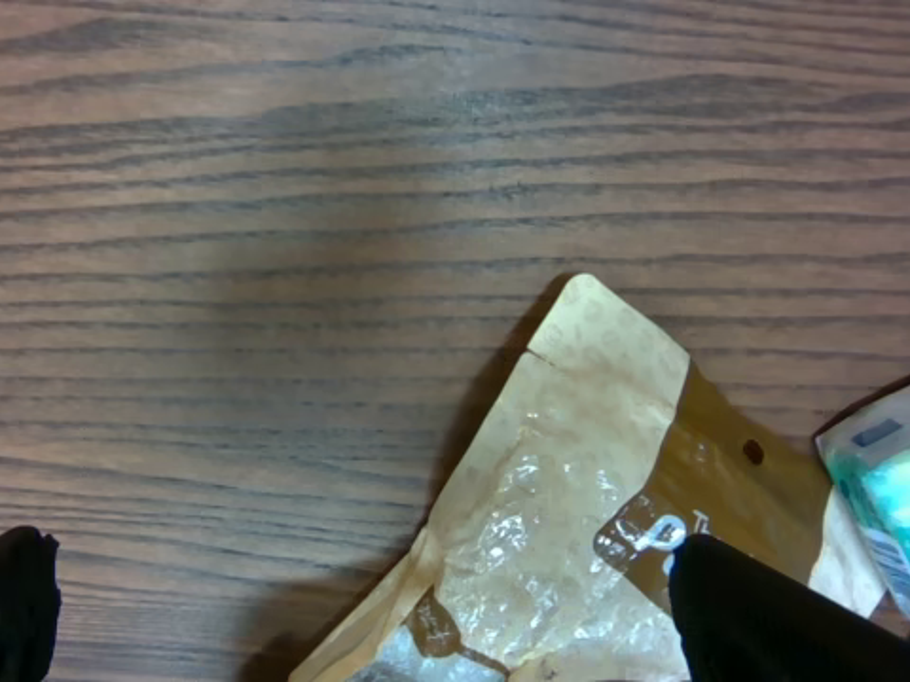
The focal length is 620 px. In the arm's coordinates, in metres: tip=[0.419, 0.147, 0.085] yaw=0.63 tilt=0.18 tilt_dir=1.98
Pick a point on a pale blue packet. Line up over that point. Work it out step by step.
Pale blue packet: pixel (907, 448)
Where the gripper would land: (366, 380)
Offset right in the picture ≈ 0.145 m
Offset up in the picture ≈ -0.012 m
Picture right, in the arm's axes = (cos(yaw), sin(yaw)) = (cos(0.63), sin(0.63)) = (0.808, 0.589)
Picture up, in the arm's axes = (-sin(yaw), cos(yaw)) = (-0.589, 0.808)
Move = offset right × picture right + offset up × picture up = 0.145 × (0.808, 0.589) + (-0.012) × (-0.589, 0.808) = (0.124, 0.076) m
Target = tip + move = (0.419, 0.147) + (0.124, 0.076) = (0.543, 0.223) m
Distance to move = √(0.124² + 0.076²) = 0.145 m
Already lined up (within 0.02 m)? 0.145 ≥ 0.02, so no
